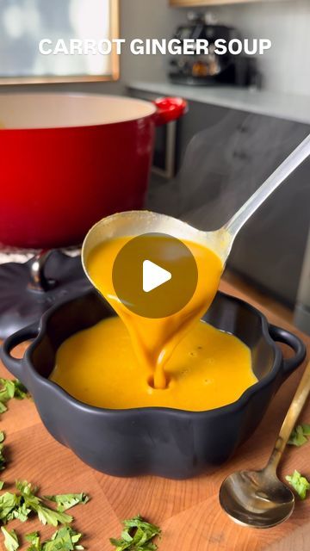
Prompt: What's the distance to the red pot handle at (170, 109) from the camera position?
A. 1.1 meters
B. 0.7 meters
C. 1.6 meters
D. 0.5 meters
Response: A. 1.1 meters

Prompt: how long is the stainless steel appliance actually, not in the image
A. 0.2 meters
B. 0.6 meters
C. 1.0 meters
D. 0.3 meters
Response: D. 0.3 meters

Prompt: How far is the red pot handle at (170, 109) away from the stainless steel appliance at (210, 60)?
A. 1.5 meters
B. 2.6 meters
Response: A. 1.5 meters

